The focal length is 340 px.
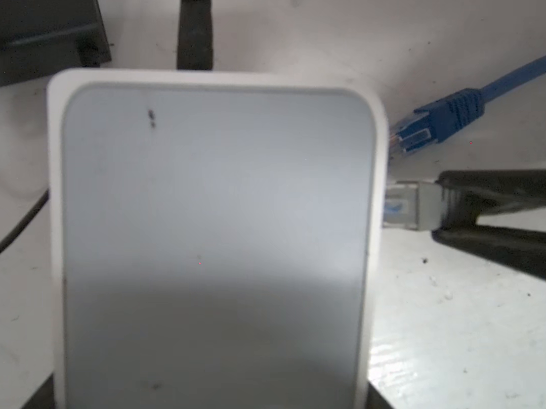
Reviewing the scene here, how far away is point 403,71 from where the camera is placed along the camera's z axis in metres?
0.149

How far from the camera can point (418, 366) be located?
5.89 inches

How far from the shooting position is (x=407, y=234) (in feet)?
0.488

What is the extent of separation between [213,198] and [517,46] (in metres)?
0.161

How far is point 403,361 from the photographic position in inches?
5.82

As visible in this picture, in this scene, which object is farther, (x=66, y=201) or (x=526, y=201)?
(x=526, y=201)

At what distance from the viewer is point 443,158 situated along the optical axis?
0.154m

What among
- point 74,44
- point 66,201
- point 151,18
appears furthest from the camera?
point 151,18

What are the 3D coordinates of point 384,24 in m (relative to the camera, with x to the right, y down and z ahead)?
(0.044, -0.069, 0.146)

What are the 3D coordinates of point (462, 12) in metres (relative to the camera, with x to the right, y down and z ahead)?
(0.077, -0.075, 0.157)

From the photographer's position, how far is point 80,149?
0.205 ft

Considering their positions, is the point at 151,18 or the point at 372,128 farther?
the point at 151,18

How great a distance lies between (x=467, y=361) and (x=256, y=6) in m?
0.154

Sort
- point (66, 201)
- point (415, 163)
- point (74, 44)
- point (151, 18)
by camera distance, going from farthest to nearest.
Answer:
point (415, 163), point (151, 18), point (74, 44), point (66, 201)

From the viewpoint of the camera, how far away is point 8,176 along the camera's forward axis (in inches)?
4.03

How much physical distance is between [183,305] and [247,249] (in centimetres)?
1.8

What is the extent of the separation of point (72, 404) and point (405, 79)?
152 mm

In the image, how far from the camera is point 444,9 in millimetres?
155

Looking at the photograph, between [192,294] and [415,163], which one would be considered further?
[415,163]

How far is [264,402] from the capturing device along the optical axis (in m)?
0.077

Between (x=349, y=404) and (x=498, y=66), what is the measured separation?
0.146 m

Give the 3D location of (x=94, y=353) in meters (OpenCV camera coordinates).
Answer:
(-0.038, 0.030, 0.069)

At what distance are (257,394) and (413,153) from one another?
110mm
